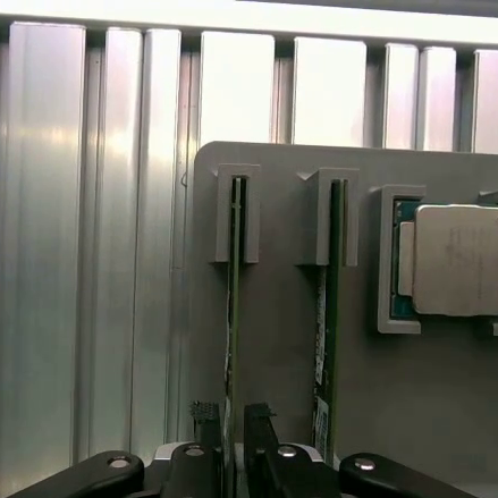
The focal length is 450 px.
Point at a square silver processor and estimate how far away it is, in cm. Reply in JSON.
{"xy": [459, 238], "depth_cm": 17.2}
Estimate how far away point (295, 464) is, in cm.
9.9
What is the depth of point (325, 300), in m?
0.170
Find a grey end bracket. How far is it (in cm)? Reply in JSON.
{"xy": [389, 326], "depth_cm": 17.5}
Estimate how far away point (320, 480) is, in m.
0.091
